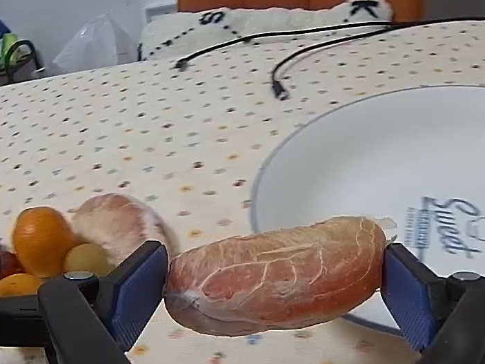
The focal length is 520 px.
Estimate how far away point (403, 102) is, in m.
0.33
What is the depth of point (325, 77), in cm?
47.5
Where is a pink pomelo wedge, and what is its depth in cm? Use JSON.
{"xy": [275, 280], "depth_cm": 12.3}
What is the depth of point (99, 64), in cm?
165.5
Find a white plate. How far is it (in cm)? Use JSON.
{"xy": [468, 149], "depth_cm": 30.9}
